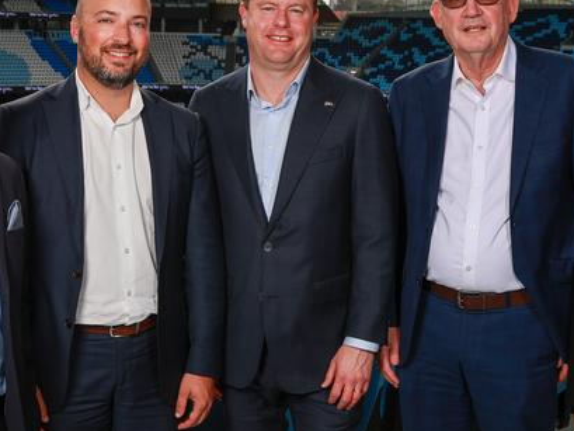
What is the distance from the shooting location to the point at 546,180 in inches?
105

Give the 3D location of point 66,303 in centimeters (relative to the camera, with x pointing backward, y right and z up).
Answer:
(-248, -65, -26)

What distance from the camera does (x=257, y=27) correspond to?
8.63 feet

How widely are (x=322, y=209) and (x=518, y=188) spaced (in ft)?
2.11

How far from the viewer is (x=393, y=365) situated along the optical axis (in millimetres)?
2958

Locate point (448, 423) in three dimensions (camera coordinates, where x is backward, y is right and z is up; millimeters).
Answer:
(-2814, 550, -707)

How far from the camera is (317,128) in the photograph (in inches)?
103

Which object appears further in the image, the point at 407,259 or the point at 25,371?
the point at 407,259

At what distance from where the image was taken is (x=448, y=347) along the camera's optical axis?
2749mm

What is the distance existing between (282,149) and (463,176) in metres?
0.61

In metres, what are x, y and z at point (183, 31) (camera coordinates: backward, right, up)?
(-34.74, -4.32, 7.67)

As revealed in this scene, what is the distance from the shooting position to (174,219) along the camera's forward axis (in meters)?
2.60

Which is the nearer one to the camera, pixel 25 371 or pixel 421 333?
pixel 25 371

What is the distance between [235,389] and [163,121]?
0.89m

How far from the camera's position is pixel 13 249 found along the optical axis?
7.39 ft

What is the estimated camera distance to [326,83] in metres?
2.68

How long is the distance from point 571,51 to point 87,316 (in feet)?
91.9

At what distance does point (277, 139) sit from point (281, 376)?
0.76 metres

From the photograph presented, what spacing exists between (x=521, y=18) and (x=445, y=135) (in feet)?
99.4

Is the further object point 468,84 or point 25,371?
point 468,84

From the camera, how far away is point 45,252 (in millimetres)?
2484
